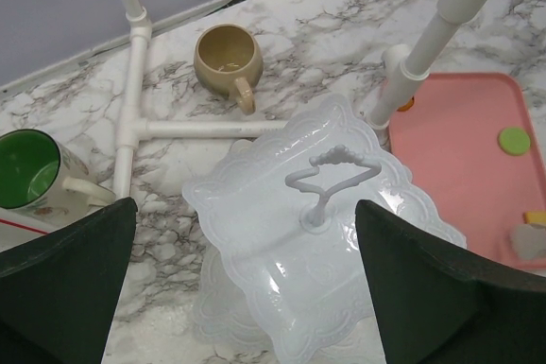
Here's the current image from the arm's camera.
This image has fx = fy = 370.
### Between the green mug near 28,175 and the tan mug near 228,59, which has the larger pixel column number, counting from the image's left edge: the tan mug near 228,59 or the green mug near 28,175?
the tan mug

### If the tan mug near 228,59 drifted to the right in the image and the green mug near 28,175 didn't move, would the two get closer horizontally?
no

